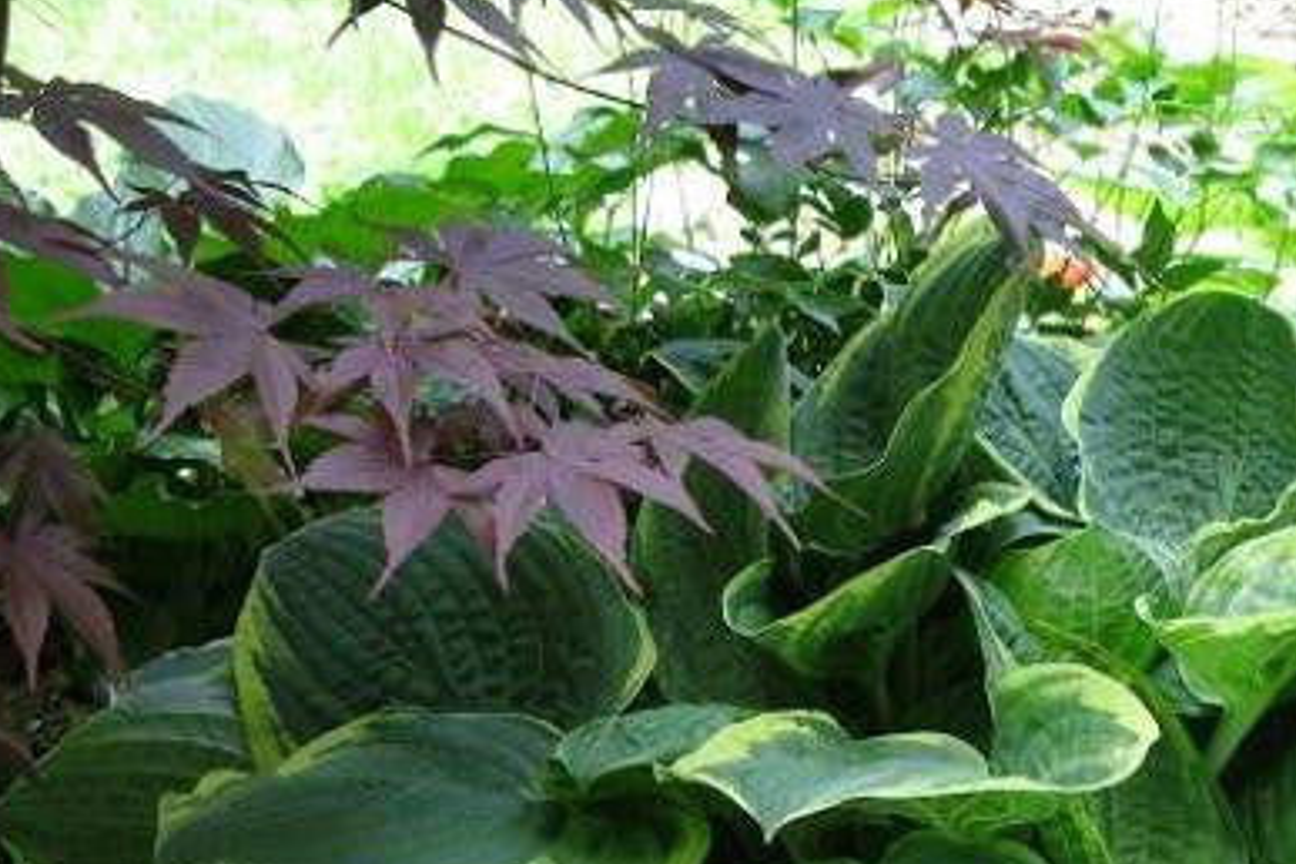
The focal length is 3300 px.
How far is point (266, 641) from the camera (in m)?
1.824
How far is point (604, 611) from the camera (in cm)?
186.8
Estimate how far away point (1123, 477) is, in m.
1.995
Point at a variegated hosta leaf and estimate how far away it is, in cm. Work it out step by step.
Pixel: (433, 828)
Endpoints: (165, 808), (701, 842)
Apparent size = √((701 - 165)² + (842 - 808)²) = 537 px
Real size ≈ 28.2 cm
Distance = focal length × real size / apparent size = 3300 × 28.2 / 537 = 173.3 cm
